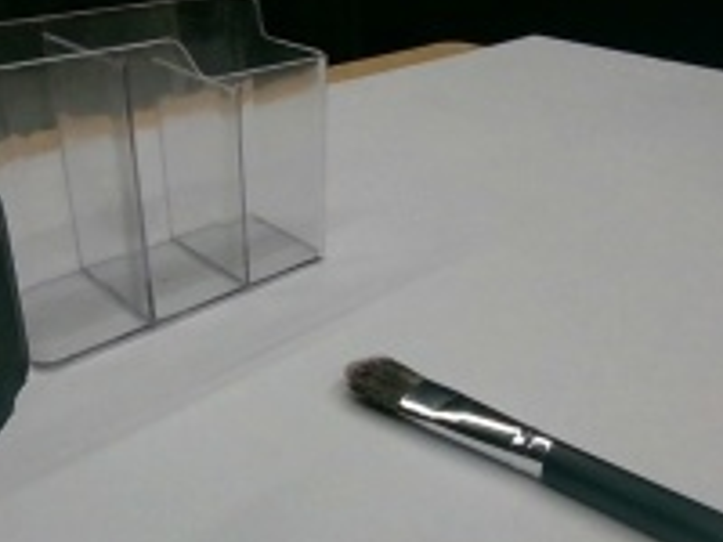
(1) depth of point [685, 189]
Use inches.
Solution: 16.1 inches
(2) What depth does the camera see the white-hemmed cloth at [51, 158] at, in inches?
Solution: No white-hemmed cloth in this image
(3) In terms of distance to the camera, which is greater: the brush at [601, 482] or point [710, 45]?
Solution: Point [710, 45]
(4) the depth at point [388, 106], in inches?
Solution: 20.9 inches
